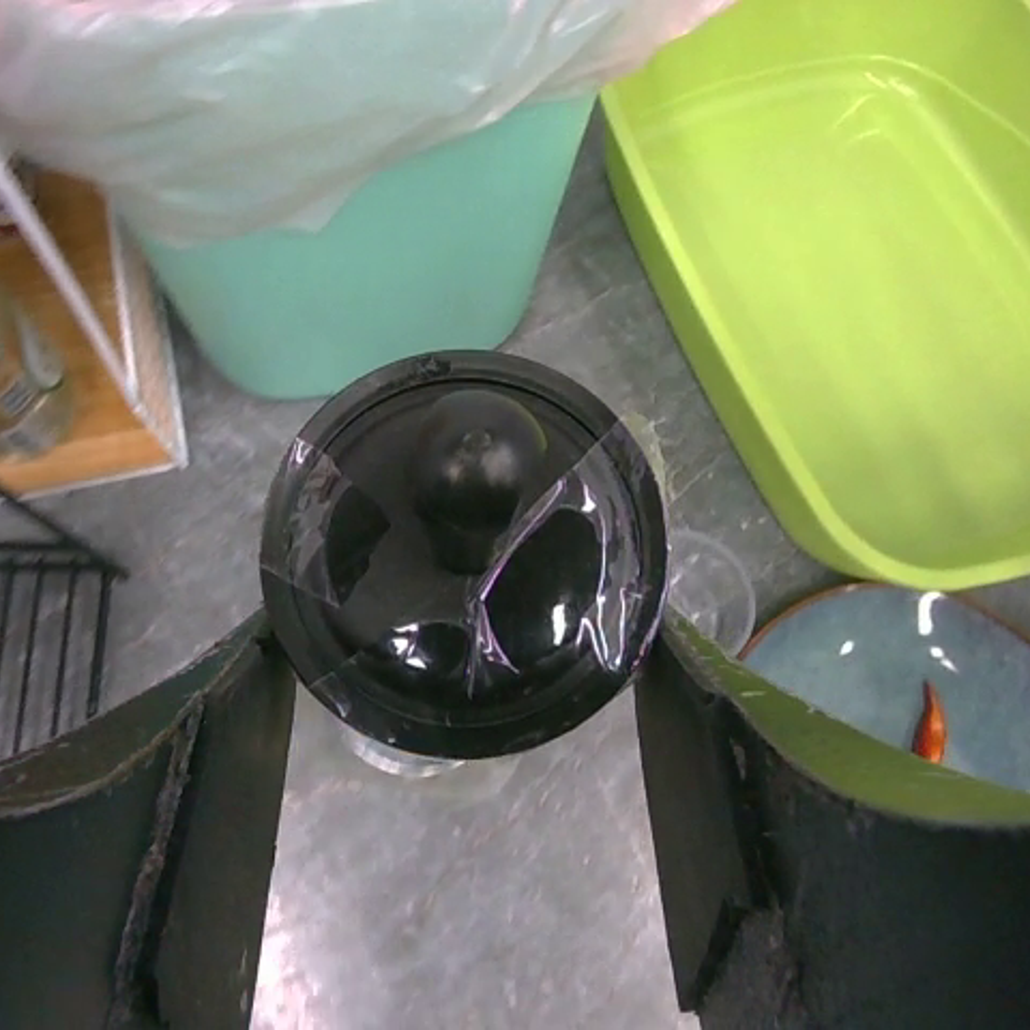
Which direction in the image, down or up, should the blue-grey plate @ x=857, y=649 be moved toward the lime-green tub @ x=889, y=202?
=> up
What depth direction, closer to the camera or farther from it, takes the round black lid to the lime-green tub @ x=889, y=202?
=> farther
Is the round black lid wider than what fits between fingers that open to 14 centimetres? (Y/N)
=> N
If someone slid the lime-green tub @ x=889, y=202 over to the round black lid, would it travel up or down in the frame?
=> down
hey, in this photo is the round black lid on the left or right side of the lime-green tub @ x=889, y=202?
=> left
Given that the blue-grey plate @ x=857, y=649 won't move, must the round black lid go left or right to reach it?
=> right
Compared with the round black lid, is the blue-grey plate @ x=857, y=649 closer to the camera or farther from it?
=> farther
